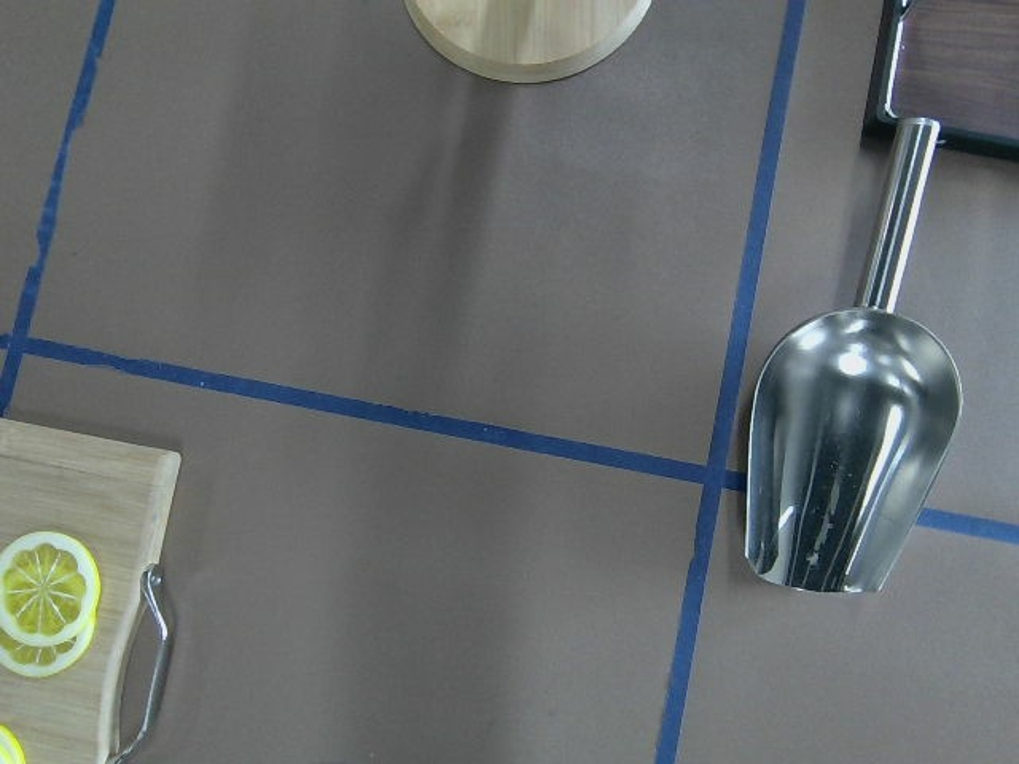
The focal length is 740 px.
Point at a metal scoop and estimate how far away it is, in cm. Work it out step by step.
Pixel: (854, 452)
Opposite edges: (796, 328), (962, 397)
Apparent span = sqrt((962 - 796)^2 + (397 - 328)^2) = 180 px
Actual span ≈ 8.4 cm
Distance from the camera = focal length * actual span / apparent span = 740 * 8.4 / 180 = 34.5 cm
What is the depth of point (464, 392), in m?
0.41
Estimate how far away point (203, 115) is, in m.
0.43
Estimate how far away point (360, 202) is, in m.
0.42
